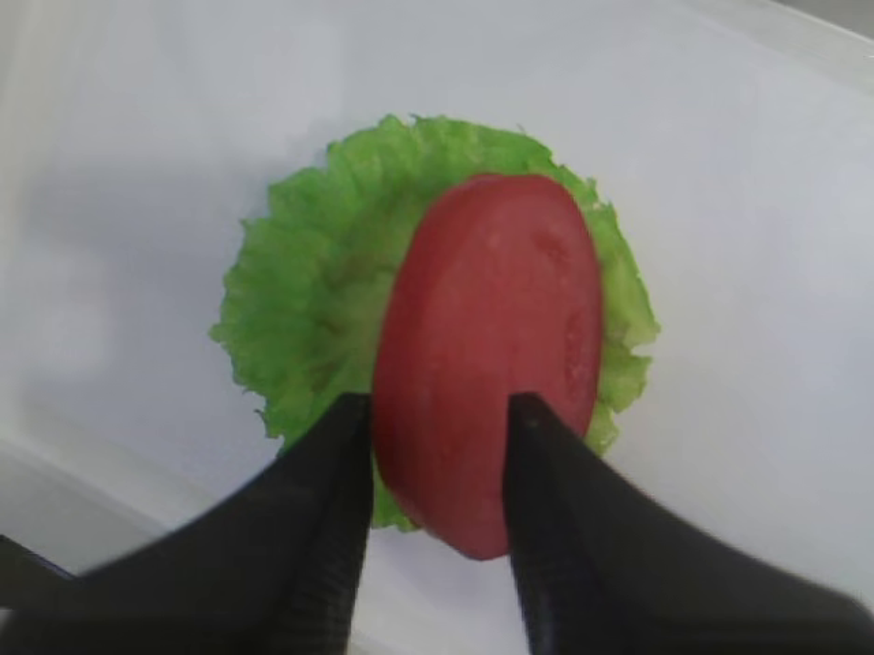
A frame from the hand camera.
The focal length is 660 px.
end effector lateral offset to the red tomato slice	Right 9 mm.
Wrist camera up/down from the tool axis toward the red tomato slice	Up.
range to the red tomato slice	117 mm.
